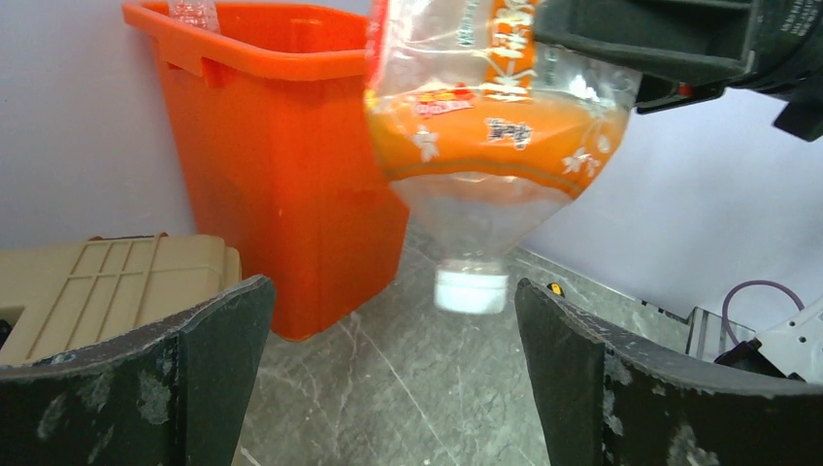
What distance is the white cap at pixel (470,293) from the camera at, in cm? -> 17.1cm
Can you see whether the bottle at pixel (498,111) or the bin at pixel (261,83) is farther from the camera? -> the bin
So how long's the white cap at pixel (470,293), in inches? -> 1.2in
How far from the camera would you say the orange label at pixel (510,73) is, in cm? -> 15.4cm
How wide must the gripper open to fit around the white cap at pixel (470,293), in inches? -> 0.6in
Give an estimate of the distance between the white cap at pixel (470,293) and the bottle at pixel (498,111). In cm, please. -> 7.2cm
